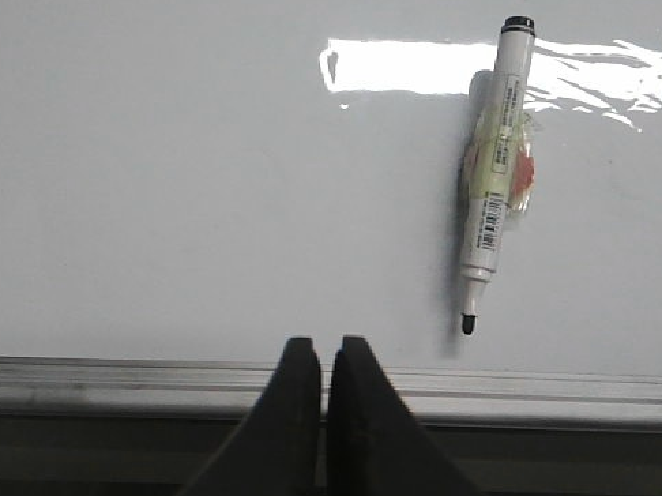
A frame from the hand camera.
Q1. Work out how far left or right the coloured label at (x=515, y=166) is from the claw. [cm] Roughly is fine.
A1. Roughly 8 centimeters right.

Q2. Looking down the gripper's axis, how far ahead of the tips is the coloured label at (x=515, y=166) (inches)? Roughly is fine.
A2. The coloured label at (x=515, y=166): 7 inches.

